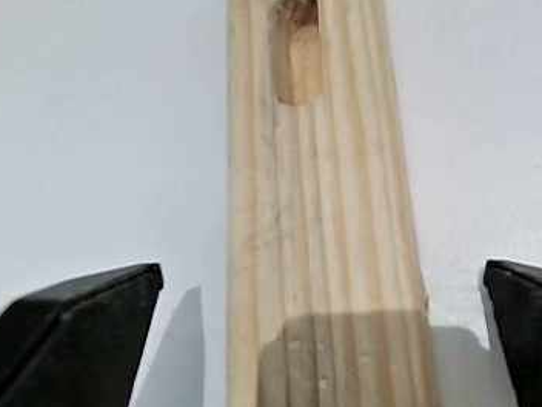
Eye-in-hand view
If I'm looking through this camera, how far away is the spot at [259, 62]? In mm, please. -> Somewhere near 109 millimetres.
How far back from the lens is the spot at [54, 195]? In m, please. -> 0.142 metres.
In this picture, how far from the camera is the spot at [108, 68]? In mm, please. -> Close to 154 millimetres.
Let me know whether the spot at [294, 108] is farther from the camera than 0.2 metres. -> No
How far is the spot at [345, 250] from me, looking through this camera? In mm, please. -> Around 88 millimetres.
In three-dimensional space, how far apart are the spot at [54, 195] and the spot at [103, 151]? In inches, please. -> I'd say 0.7 inches.
